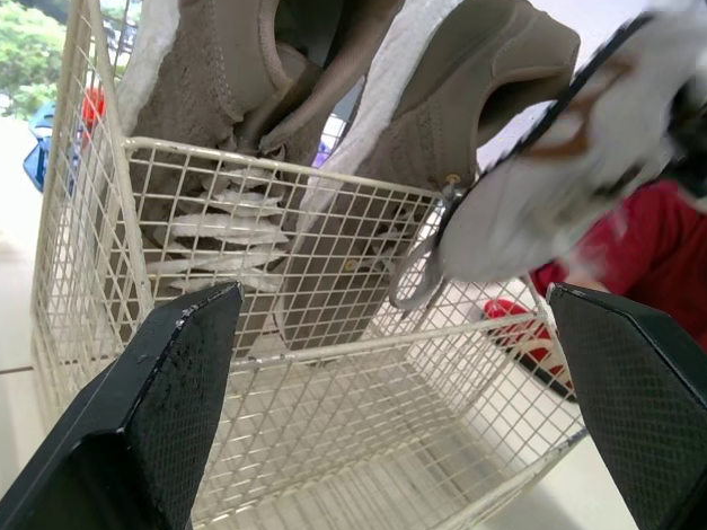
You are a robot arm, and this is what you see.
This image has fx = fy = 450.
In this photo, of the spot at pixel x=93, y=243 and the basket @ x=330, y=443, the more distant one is the basket @ x=330, y=443.
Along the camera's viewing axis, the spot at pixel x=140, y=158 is 6.3 in out.
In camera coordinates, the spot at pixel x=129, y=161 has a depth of 6.1 in.
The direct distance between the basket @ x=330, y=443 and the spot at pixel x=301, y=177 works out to 7.3 in.
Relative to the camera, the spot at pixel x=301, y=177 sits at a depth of 7.6 in.
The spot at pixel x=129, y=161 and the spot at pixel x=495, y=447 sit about 13.7 in from each other.
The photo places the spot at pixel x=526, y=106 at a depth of 9.5 in.
